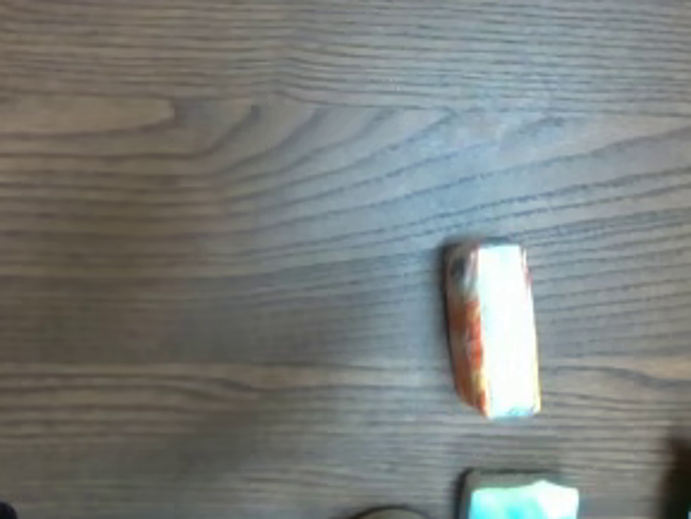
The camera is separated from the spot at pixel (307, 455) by 0.375 metres.
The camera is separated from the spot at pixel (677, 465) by 0.384 metres.
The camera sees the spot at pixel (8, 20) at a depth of 0.364 metres.
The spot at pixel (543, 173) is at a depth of 0.377 metres.
